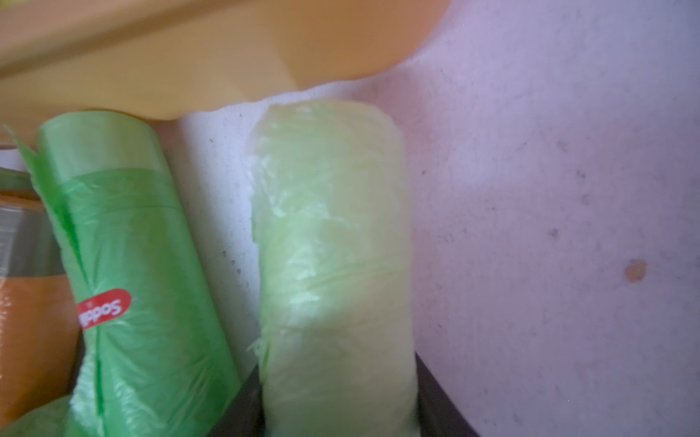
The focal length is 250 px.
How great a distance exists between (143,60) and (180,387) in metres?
0.098

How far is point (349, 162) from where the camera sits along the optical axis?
67mm

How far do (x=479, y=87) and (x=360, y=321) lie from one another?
98 millimetres

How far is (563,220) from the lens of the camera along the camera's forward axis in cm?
9.1

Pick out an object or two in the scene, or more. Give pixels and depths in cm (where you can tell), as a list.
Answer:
- storage box [227,48]: 7.1 cm
- pale green roll [333,264]: 6.4 cm
- orange roll [26,341]

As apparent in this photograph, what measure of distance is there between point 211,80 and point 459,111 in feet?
0.315

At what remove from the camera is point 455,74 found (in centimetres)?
10.2

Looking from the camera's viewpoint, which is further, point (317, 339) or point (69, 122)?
point (69, 122)

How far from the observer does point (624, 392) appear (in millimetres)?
84

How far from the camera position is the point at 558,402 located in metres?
0.088

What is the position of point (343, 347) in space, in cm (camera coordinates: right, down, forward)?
(0.1, 3.1, 6.2)

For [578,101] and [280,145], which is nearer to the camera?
[280,145]

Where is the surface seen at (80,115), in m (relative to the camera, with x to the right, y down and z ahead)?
(-0.101, -0.038, 0.096)

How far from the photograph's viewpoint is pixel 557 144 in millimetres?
93

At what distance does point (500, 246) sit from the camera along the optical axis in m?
0.095

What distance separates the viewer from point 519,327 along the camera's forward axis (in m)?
0.092

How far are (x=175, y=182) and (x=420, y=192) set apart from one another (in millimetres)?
122
